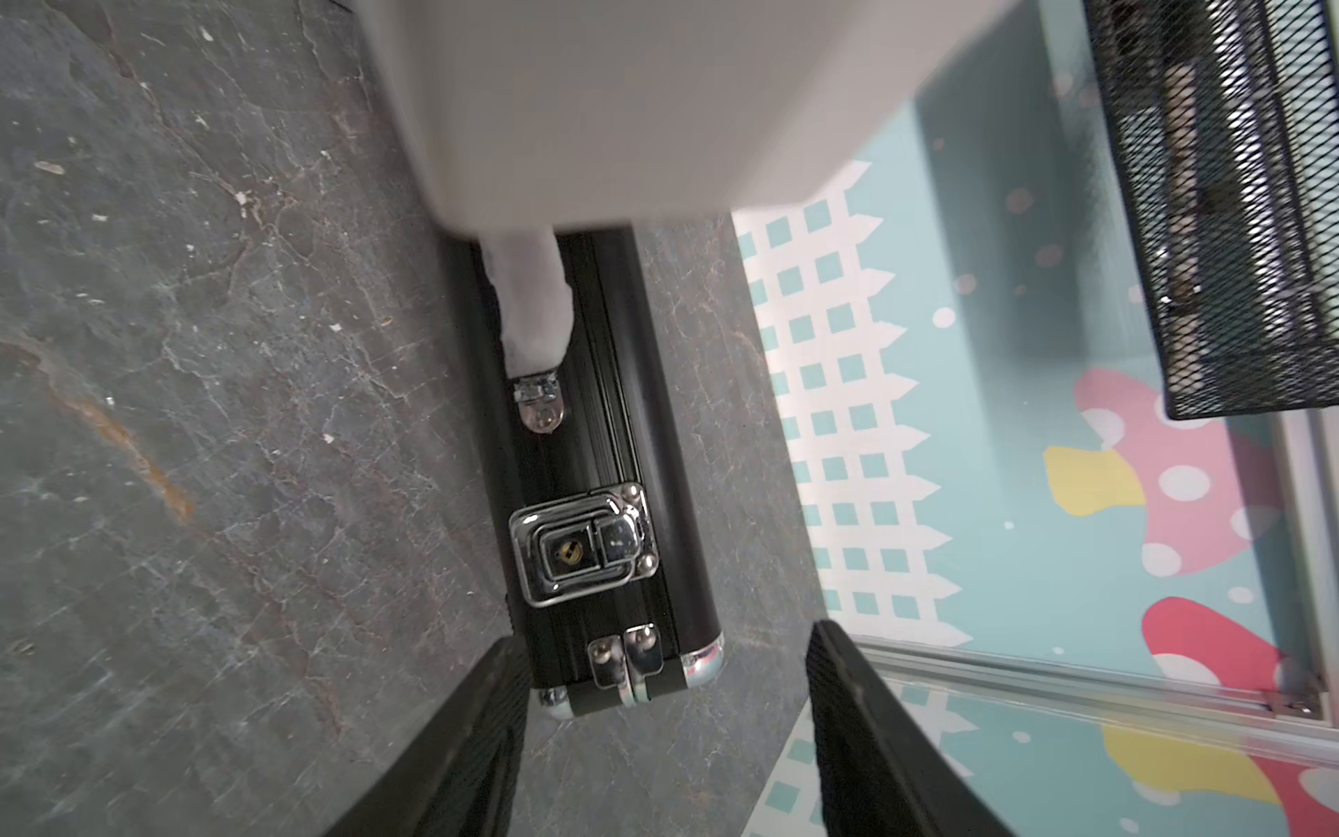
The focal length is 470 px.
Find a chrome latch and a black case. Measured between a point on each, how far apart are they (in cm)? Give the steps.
Chrome latch: at (583, 542), depth ~ 14.2 cm
Black case: at (611, 446), depth ~ 14.7 cm
Offset in the image plane ~ 2.8 cm
Depth offset = 14.7 - 14.2 = 0.5 cm
Total distance = sqrt(offset in the image plane**2 + depth offset**2) = sqrt(2.8**2 + 0.5**2) = 2.8 cm
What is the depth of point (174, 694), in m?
0.181
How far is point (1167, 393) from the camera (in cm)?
30.9
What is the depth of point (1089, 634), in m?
0.503
